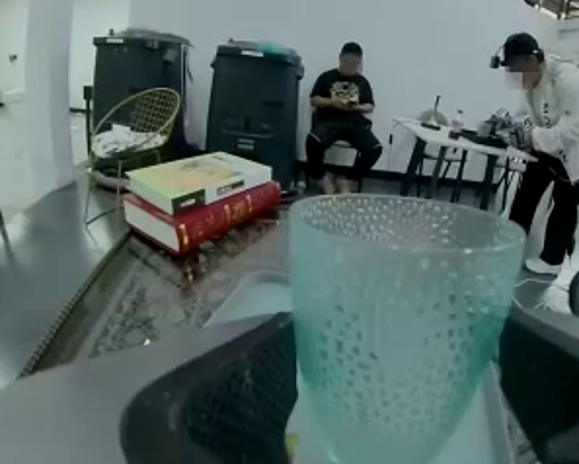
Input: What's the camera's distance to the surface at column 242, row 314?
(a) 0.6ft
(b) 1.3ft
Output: b
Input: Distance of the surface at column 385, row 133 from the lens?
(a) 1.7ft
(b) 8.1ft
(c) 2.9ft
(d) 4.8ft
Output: b
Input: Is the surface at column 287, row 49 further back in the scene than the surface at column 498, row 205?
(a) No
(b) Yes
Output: a
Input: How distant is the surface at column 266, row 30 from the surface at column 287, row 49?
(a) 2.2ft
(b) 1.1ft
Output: a
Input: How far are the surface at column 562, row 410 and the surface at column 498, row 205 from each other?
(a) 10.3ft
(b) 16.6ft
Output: a
